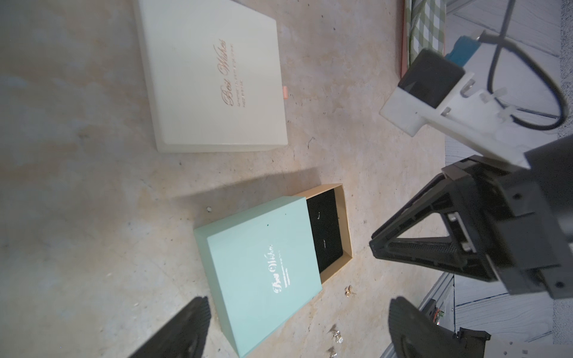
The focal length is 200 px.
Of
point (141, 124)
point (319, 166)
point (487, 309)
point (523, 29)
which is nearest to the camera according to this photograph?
point (141, 124)

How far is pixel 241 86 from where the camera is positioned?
0.478 ft

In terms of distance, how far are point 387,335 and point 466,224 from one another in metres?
0.351

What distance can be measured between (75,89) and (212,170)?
0.288 feet

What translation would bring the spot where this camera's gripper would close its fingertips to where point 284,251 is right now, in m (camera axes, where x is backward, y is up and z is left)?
(-0.073, 0.001, 0.007)

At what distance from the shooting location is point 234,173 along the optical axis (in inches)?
7.02

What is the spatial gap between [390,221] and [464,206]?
5.6 cm

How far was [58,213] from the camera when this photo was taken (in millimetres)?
113

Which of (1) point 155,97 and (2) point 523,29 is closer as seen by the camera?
(1) point 155,97

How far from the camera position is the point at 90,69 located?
4.74 inches

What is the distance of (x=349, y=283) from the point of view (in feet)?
0.957

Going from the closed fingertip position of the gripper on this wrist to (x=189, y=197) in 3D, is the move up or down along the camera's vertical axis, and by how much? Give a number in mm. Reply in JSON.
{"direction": "up", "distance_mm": 45}

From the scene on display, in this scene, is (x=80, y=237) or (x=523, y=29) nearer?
(x=80, y=237)

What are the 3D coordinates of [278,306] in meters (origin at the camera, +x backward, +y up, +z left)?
(-0.165, -0.090, 0.012)

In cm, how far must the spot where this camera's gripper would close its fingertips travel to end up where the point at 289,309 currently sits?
9.0

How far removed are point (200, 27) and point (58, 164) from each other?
11.2 centimetres

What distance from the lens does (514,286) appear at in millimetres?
108

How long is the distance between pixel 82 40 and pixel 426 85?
0.210 metres

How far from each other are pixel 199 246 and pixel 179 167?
0.058 m

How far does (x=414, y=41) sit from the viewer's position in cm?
40.3

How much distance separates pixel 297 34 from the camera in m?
0.225

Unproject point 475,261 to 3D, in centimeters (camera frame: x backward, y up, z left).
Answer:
(-12.9, -4.3, -11.7)

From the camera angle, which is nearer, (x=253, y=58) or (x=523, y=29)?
(x=253, y=58)

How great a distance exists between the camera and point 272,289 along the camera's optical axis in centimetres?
16.1

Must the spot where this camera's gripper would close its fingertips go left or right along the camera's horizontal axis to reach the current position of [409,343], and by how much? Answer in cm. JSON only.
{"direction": "right", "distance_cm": 4.4}

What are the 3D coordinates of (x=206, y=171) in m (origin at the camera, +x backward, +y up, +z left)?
(-0.163, 0.013, 0.071)

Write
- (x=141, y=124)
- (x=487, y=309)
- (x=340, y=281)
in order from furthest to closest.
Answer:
(x=487, y=309) > (x=340, y=281) > (x=141, y=124)
